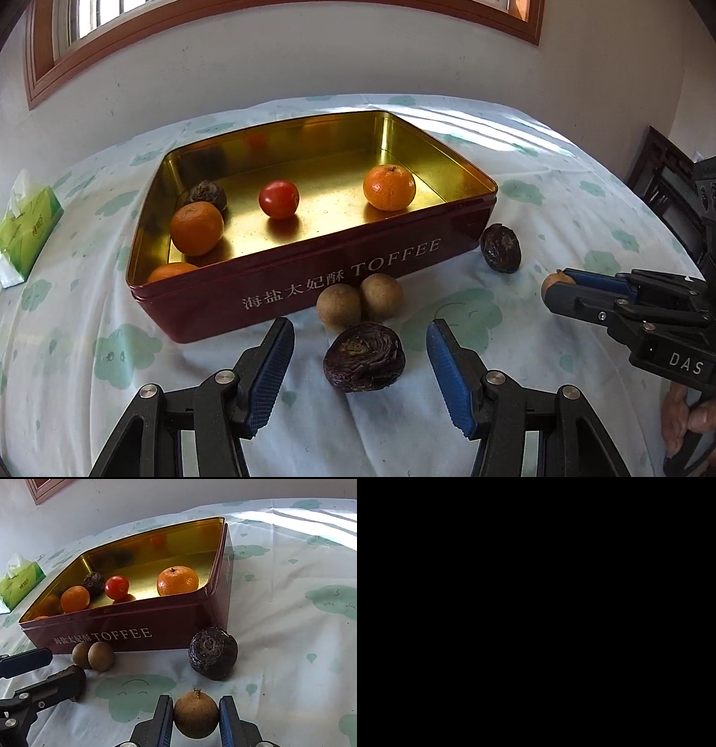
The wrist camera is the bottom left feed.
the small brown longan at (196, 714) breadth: 2.3 cm
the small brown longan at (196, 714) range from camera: 11.0 cm
